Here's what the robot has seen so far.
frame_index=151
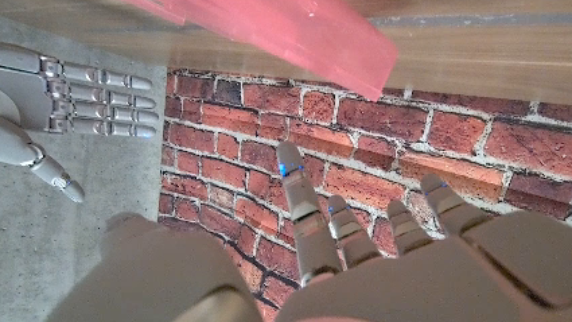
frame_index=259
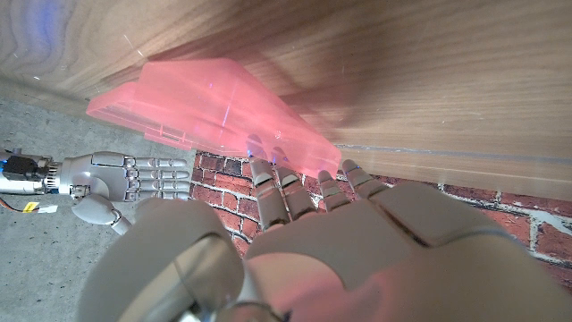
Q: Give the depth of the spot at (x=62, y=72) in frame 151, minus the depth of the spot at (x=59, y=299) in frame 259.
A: -288 millimetres.
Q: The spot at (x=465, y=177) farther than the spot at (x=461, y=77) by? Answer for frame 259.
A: 228 millimetres.
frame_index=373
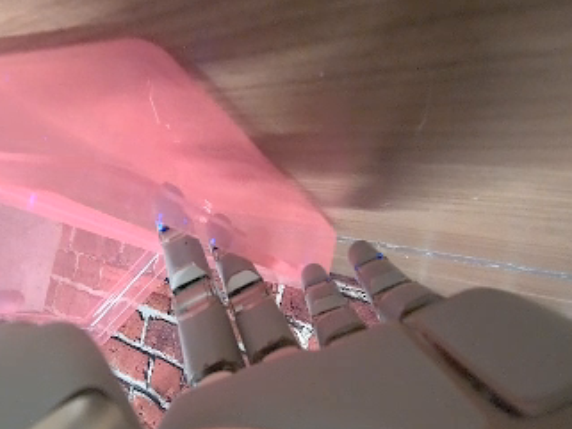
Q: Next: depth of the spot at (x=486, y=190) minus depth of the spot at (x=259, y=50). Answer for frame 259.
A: 278 millimetres.
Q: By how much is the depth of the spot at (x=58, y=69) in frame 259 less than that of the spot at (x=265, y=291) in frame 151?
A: 485 millimetres.
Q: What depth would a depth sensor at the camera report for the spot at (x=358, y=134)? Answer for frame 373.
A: 133 millimetres.
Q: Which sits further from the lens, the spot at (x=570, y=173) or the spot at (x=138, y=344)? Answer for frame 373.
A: The spot at (x=138, y=344).
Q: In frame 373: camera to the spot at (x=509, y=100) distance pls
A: 100 millimetres.
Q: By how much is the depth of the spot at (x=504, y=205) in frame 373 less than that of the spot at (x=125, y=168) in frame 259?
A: 221 millimetres.
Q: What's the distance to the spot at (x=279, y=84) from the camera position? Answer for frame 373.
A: 115 millimetres.
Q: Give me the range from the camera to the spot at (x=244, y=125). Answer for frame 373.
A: 141 millimetres.
